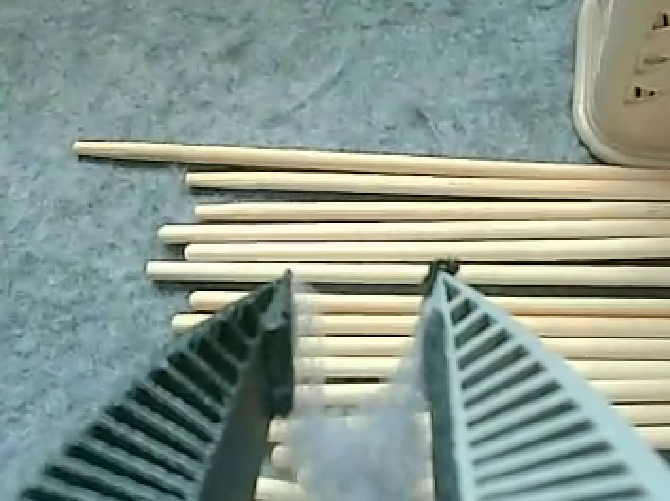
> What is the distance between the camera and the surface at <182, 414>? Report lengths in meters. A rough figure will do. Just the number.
0.10
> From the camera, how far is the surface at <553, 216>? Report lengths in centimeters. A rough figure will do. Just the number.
24
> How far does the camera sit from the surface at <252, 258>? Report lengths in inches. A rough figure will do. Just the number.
10
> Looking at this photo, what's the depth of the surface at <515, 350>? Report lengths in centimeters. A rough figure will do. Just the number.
11
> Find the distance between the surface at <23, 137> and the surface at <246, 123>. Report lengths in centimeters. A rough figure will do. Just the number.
8
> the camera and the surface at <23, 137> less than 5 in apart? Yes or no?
no
